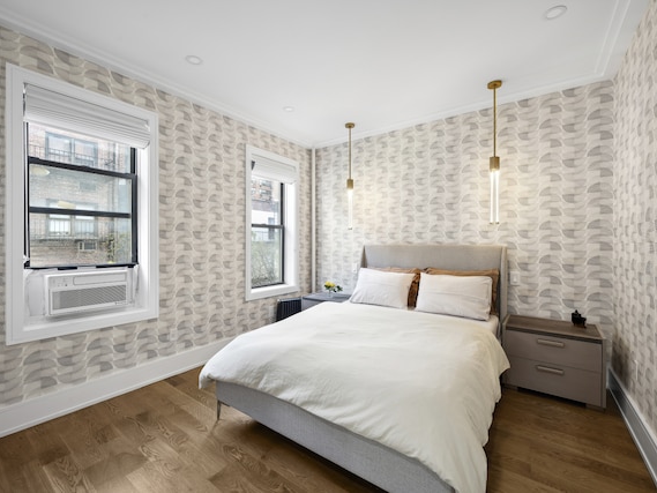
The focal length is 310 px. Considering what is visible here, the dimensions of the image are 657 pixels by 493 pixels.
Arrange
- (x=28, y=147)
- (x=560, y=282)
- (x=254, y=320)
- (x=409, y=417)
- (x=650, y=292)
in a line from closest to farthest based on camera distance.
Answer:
(x=409, y=417) < (x=650, y=292) < (x=28, y=147) < (x=560, y=282) < (x=254, y=320)

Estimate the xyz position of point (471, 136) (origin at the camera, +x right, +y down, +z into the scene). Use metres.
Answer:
(1.49, -1.15, 3.21)

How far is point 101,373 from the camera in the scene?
2412 mm

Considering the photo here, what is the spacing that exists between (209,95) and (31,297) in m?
2.23

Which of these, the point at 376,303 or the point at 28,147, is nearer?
the point at 28,147

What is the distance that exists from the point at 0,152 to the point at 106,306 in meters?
1.25

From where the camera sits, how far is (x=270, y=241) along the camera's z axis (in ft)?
13.5

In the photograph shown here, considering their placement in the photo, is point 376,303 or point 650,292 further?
point 376,303

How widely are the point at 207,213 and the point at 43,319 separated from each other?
151cm

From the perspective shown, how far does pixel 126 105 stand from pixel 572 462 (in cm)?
394

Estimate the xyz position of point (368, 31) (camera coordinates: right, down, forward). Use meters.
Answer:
(0.27, -1.45, 2.07)

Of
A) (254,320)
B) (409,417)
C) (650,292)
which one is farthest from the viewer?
(254,320)

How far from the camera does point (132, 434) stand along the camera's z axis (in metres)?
1.99

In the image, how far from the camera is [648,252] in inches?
70.5

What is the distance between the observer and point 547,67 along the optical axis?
8.22ft

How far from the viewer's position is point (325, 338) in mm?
2059

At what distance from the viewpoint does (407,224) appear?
11.9 ft

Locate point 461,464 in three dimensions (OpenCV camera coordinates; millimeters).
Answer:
(520, 857, 1205)

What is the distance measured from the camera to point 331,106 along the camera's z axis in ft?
10.5

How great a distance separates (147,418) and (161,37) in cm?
270

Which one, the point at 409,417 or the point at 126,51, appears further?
the point at 126,51

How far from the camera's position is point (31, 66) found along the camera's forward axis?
2.05 meters

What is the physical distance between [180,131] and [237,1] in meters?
1.42
